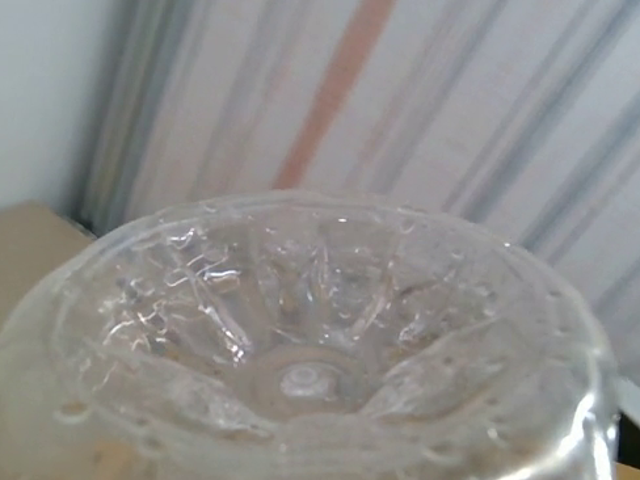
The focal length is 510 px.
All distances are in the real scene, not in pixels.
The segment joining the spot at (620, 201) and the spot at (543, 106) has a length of 0.13 m.
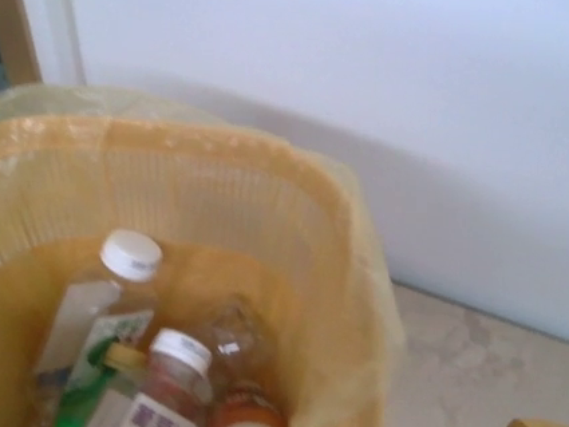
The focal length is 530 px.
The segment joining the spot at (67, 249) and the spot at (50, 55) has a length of 0.34 m.
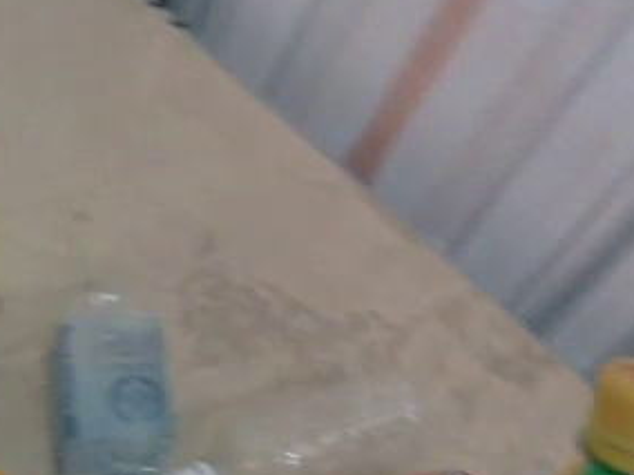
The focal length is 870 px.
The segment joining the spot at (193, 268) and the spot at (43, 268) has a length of 0.10 m.
